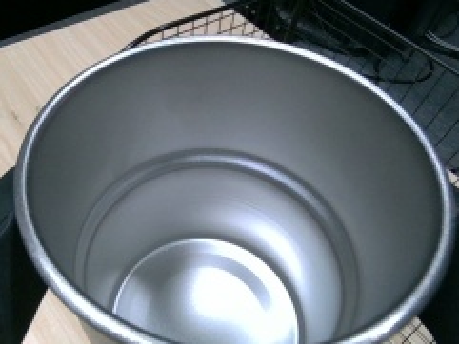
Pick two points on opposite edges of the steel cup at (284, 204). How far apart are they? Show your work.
Actual span ≈ 6.9 cm
Edges: (18, 209), (452, 201)
Apparent span = √((452 - 18)² + (209 - 201)²) = 434 px
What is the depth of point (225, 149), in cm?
11.2
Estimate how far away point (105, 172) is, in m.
0.099
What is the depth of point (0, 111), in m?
0.429
